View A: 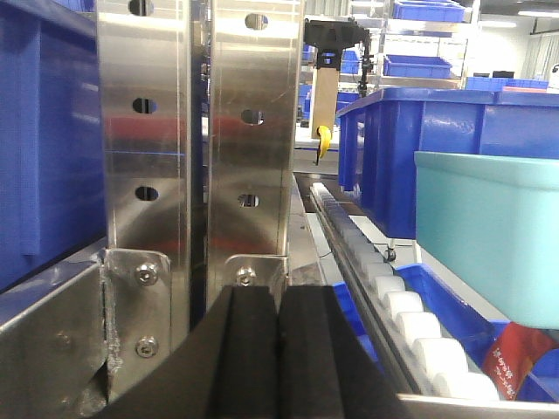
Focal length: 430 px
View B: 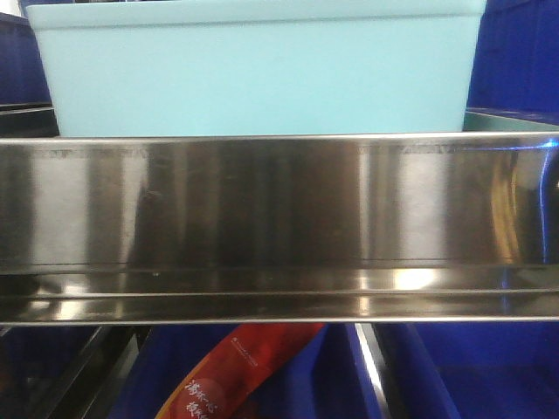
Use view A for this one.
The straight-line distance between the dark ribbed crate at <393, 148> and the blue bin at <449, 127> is six centimetres.
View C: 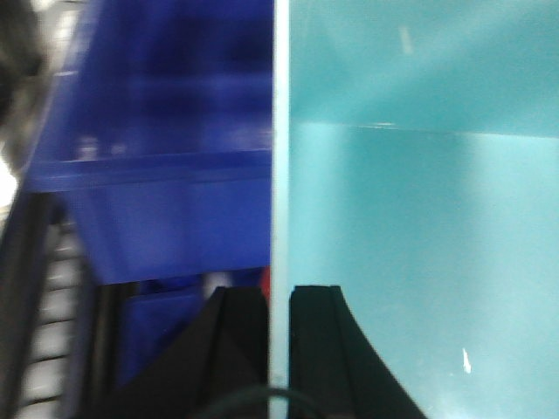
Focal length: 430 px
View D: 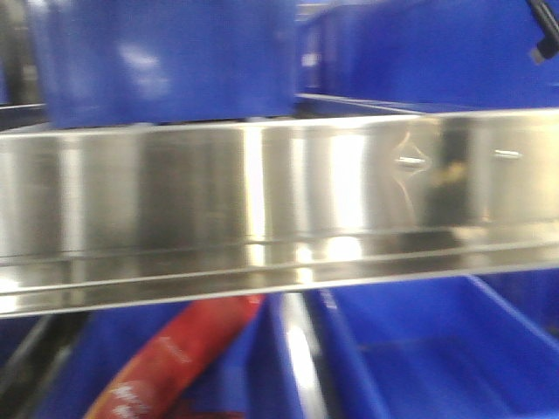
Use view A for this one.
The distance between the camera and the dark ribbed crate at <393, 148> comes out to fifty centimetres.
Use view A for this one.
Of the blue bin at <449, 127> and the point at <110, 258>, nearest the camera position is the point at <110, 258>.
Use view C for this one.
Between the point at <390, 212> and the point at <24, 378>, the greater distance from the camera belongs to the point at <24, 378>.
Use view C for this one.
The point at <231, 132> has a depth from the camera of fifty-nine centimetres.
